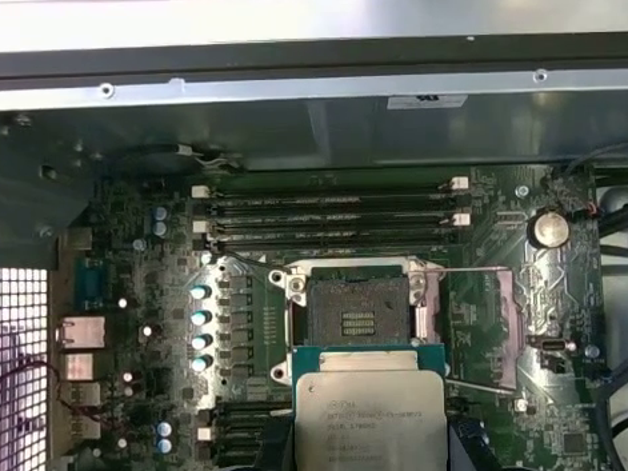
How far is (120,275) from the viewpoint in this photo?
31.9 cm

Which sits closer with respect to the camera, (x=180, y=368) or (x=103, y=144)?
(x=103, y=144)

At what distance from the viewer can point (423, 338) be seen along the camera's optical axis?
298 millimetres

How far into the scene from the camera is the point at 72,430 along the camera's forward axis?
0.297 m

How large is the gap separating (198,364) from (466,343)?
0.154m

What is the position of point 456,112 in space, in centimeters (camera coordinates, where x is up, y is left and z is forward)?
(5.1, -6.0, 21.8)

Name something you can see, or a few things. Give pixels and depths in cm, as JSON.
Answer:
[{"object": "cpu cover", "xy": [511, 326], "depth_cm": 30.2}]

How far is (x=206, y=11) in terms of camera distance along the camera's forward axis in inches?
13.55

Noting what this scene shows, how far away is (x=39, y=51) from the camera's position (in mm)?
174

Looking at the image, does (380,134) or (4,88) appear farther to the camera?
(380,134)

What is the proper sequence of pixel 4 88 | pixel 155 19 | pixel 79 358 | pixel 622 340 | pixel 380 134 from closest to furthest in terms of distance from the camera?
1. pixel 4 88
2. pixel 380 134
3. pixel 79 358
4. pixel 622 340
5. pixel 155 19

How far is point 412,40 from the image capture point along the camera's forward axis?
0.165m

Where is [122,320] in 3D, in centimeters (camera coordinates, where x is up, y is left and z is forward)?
(-4.9, 11.1, 31.0)

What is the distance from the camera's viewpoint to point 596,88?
0.162 metres

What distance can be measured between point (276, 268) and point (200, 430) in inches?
3.85

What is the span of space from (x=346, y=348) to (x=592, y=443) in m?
0.218

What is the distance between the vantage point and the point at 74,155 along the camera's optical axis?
25.8cm

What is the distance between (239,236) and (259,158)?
0.048 meters
